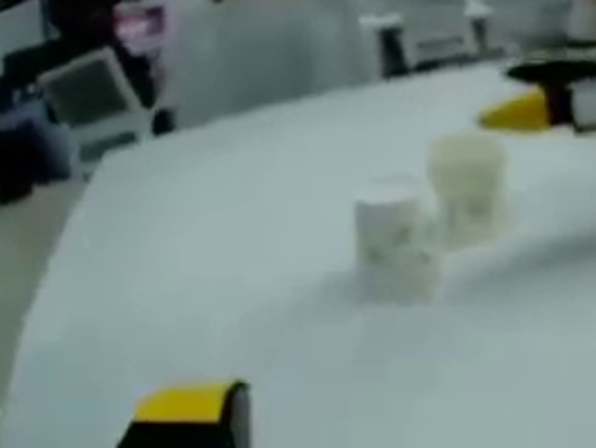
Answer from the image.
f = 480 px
The spot at pixel [554, 346] has a depth from the camera of 278 mm.
Measured from the camera, the farther of the spot at pixel [366, 267] and the spot at pixel [231, 220] is the spot at pixel [231, 220].
The scene depth at the spot at pixel [303, 196] is 593 mm.
Of the spot at pixel [218, 166] and the spot at pixel [536, 200], the one in front from the camera's view is the spot at pixel [536, 200].
Seen from the camera, the spot at pixel [256, 41] lies at a depth of 1060 mm.
